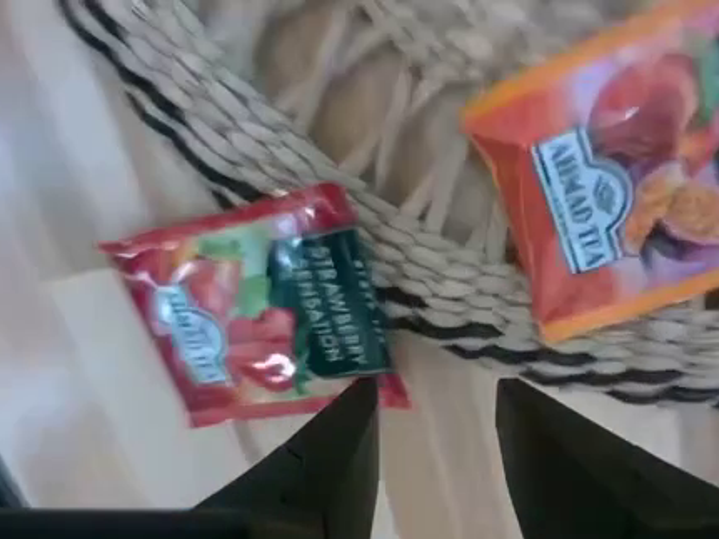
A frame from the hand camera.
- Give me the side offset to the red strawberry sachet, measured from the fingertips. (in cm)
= 5.0 to the left
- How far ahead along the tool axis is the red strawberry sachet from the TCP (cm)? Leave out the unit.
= 4.6
